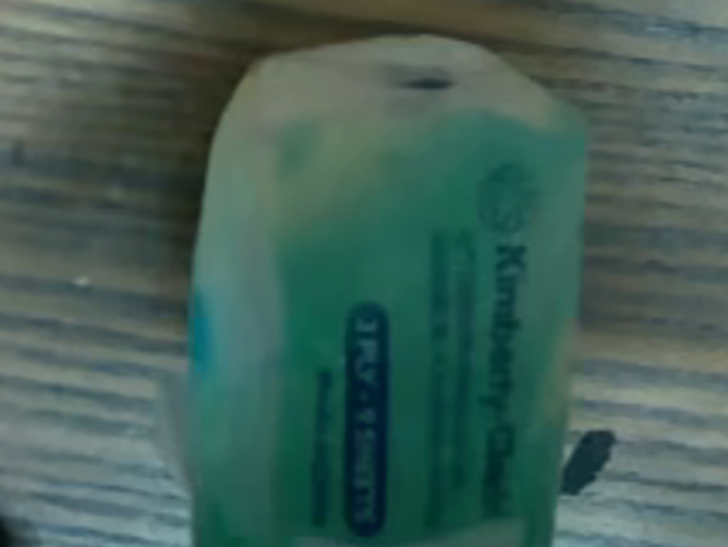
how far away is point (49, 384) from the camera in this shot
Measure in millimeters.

~130 mm

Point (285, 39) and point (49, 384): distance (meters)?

~0.048 m

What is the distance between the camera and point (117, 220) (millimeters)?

~124 mm

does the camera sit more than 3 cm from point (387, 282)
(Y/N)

Y

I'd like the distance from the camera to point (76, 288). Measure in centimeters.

~12.7 cm

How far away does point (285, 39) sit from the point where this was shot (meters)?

~0.117 m

